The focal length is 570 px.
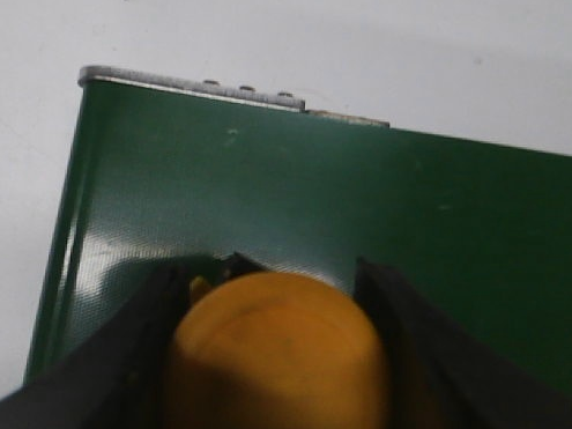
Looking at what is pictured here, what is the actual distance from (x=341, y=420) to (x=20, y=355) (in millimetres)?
193

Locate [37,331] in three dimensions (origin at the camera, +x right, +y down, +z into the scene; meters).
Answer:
(-0.081, 0.038, 0.186)

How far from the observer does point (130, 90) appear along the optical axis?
0.195 meters

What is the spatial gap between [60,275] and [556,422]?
0.158 m

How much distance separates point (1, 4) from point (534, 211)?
0.823ft

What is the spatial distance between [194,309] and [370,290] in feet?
0.119

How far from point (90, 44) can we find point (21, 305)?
0.405 feet

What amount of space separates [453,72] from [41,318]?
22.6 centimetres

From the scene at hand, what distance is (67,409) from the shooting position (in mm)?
70

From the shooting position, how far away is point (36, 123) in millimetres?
256

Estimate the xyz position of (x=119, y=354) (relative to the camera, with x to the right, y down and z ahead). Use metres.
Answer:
(-0.025, 0.021, 0.085)

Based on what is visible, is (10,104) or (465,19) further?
(465,19)

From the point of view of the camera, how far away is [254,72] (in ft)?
0.907

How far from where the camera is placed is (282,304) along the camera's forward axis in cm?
10.3

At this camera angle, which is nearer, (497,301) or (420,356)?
(420,356)

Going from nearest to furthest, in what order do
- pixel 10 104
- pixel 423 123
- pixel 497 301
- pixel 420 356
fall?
1. pixel 420 356
2. pixel 497 301
3. pixel 10 104
4. pixel 423 123

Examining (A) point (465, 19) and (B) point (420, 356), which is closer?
(B) point (420, 356)

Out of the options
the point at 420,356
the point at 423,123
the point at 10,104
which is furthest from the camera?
the point at 423,123

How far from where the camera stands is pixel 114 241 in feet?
0.621

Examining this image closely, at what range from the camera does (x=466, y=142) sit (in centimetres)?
21.4

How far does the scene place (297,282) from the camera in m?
0.110

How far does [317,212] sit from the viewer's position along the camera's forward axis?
0.663ft

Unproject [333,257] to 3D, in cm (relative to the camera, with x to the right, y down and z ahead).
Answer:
(1.7, 1.5, 20.1)
